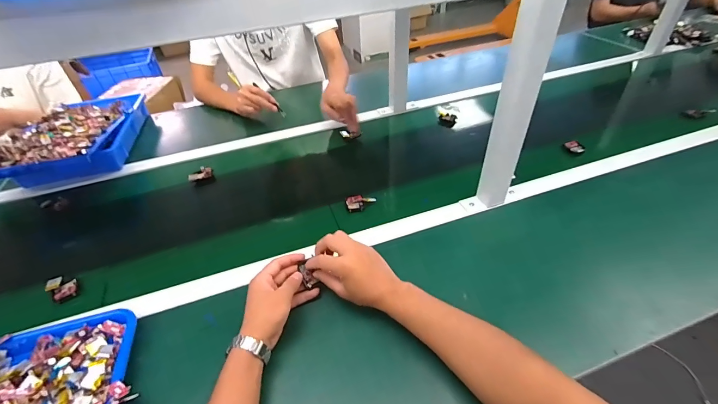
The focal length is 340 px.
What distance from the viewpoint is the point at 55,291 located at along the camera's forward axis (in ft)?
1.785

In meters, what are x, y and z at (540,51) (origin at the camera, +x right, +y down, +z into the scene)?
(0.251, -0.208, 0.467)

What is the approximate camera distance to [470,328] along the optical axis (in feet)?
1.324

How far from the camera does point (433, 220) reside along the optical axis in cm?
68.4

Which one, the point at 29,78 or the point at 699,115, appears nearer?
the point at 699,115

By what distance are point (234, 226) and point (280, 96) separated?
0.520 meters

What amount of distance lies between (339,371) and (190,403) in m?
0.213

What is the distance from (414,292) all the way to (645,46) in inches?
49.32

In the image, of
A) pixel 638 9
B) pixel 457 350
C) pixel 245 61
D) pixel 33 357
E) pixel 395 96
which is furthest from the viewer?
pixel 638 9

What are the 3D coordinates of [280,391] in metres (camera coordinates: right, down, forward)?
(-0.099, 0.240, 0.426)

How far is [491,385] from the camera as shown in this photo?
37.4 cm

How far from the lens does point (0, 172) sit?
66.2 cm

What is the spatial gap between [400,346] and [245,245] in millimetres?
493

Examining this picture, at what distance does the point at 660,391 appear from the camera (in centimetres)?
105.4

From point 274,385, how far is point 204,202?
1.610ft

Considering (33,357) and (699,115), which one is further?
(699,115)

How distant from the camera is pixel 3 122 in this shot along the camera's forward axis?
0.882 metres

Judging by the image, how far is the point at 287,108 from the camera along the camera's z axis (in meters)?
1.159

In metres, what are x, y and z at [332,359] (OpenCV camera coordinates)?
(-0.037, 0.216, 0.462)

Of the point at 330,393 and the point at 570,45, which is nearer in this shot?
the point at 330,393

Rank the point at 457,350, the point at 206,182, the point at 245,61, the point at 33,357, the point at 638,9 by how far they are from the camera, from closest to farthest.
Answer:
the point at 457,350 < the point at 33,357 < the point at 206,182 < the point at 245,61 < the point at 638,9

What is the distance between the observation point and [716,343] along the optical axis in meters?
1.103

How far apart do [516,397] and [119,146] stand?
92.8 centimetres
